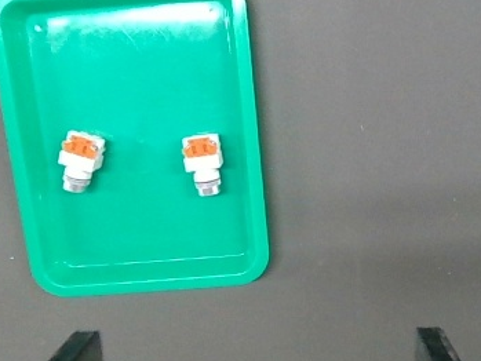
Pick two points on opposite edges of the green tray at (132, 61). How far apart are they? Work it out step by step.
Actual size ~ 26.5 cm
Edge pixels: (8, 147), (256, 124)
Size in pixels = sqrt((256 - 8)**2 + (147 - 124)**2) = 249 px
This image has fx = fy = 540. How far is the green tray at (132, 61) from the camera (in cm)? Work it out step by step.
Distance from the camera = focal length * actual size / size in pixels = 540 * 26.5 / 249 = 57.5 cm
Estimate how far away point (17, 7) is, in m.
0.547
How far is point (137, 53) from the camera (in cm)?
57.0
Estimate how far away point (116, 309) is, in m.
0.625
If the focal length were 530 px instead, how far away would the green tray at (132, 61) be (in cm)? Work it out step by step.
Distance from the camera = focal length * actual size / size in pixels = 530 * 26.5 / 249 = 56.4 cm
